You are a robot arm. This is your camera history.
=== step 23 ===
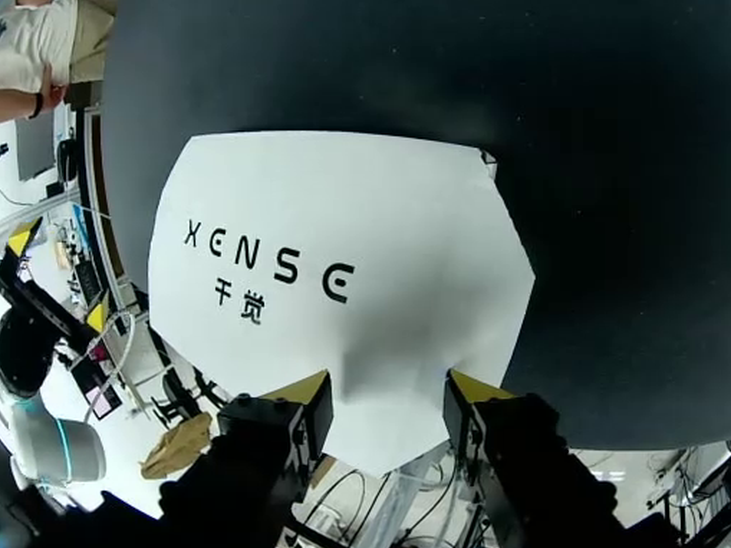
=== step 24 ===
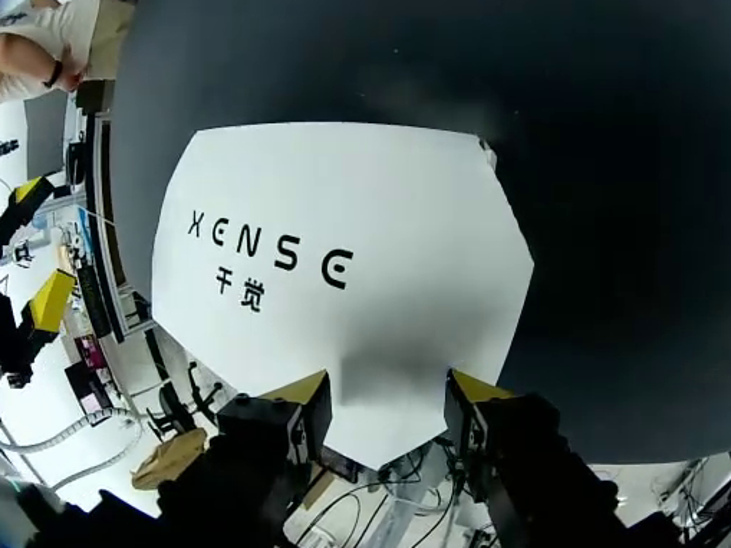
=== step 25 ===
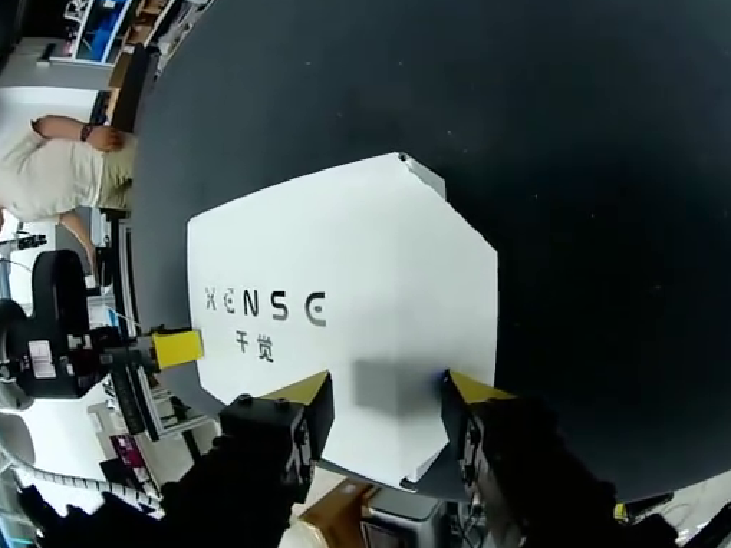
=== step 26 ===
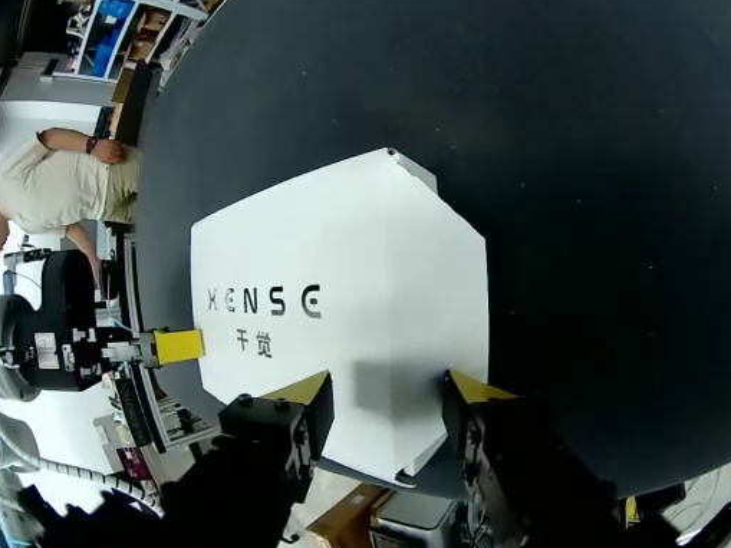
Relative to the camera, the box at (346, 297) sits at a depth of 12.6 centimetres.
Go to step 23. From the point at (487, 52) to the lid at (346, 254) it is 12.1 centimetres.
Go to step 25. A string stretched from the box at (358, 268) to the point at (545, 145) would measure 9.9 centimetres.
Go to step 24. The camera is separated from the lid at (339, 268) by 13.0 centimetres.
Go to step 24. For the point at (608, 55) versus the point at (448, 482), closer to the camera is the point at (608, 55).
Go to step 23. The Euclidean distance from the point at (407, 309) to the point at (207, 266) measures 12.0 centimetres.
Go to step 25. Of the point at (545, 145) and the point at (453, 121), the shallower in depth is the point at (545, 145).
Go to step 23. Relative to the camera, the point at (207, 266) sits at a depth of 16.0 centimetres.
